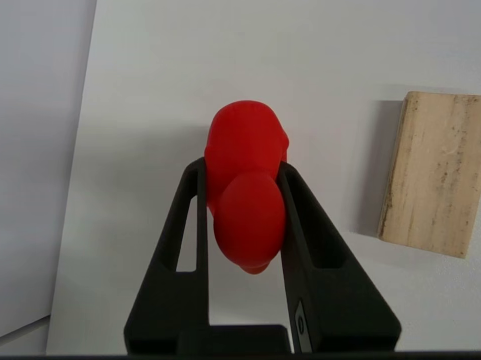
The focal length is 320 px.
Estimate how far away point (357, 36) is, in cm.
14.9
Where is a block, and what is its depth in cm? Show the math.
Position in the image: (439, 173)
Edge pixels: (420, 248), (454, 94)
Apparent size = √((454 − 420)² + (248 − 94)²) = 158 px
Physical size ≈ 6.1 cm
Distance from the camera = focal length × physical size / apparent size = 320 × 6.1 / 158 = 12.4 cm
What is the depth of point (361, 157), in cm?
14.8
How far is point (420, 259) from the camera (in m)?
0.139
